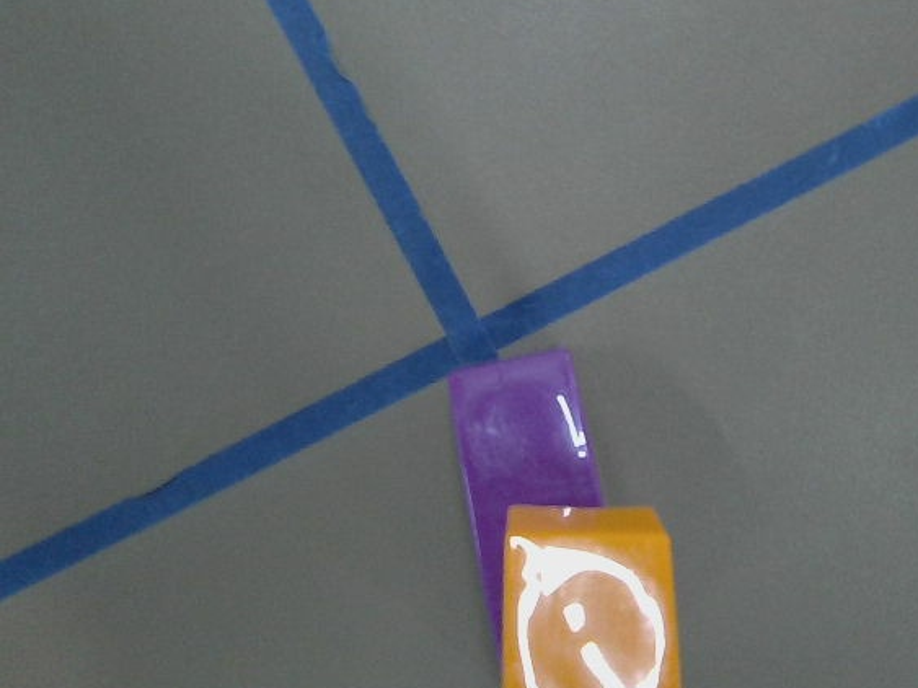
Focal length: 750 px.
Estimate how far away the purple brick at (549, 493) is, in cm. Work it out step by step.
Physical span ≈ 3.2 cm
Opposite edges: (467, 509), (599, 484)
Span in pixels = √((599 - 467)² + (509 - 484)²) = 134 px
Depth = focal length × physical span / span in pixels = 750 × 3.2 / 134 = 17.9 cm
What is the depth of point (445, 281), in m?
0.204
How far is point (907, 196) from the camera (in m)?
0.201
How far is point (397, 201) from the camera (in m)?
0.204
